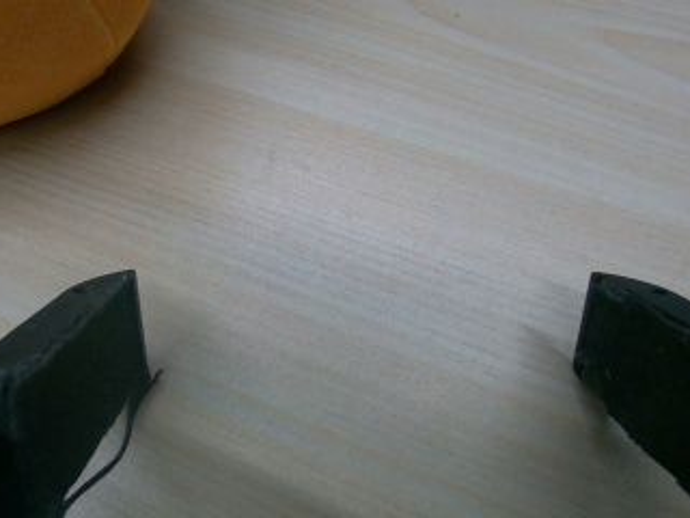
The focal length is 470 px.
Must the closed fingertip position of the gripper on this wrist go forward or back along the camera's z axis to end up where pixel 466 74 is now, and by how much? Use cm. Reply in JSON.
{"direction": "forward", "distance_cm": 2.8}

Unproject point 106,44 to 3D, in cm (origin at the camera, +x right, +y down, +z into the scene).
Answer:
(-5.7, -5.1, 10.8)

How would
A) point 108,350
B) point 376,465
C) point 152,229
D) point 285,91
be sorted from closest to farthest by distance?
point 108,350, point 376,465, point 152,229, point 285,91

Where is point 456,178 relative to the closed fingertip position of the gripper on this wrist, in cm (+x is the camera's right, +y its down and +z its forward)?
(2.6, -2.7, 1.0)

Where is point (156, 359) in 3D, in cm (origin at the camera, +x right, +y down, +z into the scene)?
(-4.0, 2.1, 9.6)

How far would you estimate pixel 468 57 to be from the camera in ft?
0.472

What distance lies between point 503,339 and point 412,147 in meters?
0.055

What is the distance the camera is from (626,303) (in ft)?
0.248

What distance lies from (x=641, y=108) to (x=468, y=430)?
10.6 centimetres

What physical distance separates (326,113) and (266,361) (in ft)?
0.234

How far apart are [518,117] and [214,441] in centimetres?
11.4

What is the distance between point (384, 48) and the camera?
14.4 cm

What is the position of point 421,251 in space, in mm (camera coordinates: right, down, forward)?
(18, -2, 112)

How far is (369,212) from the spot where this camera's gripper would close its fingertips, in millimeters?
19

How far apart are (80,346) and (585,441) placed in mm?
92

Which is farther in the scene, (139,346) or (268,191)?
(268,191)

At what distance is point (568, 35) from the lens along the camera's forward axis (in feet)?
0.493

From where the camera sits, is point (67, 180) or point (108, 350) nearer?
point (108, 350)

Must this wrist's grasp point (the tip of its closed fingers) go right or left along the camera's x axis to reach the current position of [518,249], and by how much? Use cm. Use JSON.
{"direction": "right", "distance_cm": 3.9}

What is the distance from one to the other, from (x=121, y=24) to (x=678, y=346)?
4.96 inches

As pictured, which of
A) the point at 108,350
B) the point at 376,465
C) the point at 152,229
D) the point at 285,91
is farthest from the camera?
the point at 285,91

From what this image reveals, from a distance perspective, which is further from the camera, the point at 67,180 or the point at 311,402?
the point at 67,180

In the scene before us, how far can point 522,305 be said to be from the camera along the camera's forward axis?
0.350 feet

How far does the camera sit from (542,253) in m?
0.113

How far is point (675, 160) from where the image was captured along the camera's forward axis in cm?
12.9

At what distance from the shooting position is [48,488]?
0.058 meters

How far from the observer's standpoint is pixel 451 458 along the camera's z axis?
91 mm
